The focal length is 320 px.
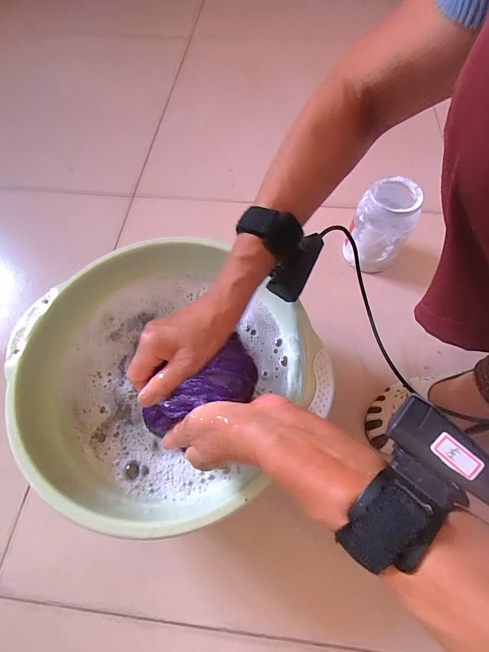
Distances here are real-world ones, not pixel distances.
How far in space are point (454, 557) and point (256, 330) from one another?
10.97 inches

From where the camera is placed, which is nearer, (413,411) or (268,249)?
(413,411)

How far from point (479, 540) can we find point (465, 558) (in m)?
0.015

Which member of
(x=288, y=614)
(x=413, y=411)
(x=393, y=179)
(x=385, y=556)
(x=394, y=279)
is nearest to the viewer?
(x=385, y=556)

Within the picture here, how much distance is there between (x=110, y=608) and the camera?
34.6 cm

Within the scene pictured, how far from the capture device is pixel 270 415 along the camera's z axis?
8.78 inches

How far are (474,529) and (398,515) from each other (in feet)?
0.137

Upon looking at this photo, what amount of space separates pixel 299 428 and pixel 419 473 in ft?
0.236

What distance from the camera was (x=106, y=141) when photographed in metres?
1.088

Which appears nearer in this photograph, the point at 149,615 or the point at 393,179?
the point at 149,615

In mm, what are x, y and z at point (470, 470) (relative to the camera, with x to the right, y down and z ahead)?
(123, 78, 174)

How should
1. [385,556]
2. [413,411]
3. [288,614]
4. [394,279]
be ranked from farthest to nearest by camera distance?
[394,279], [288,614], [413,411], [385,556]

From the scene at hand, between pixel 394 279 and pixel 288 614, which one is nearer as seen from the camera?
pixel 288 614

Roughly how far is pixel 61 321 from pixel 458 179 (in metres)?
0.391

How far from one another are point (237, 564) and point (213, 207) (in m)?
0.562

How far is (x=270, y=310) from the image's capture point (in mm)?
403

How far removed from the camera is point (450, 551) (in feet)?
0.505

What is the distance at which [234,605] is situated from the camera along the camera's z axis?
0.347 meters

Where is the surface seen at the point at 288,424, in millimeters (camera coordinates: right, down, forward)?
(30, 66, 214)

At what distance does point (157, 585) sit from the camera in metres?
0.355

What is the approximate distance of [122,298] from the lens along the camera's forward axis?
414mm

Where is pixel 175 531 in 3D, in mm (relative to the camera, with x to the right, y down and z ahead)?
(-56, 168, 263)

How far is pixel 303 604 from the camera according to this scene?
34.5 centimetres
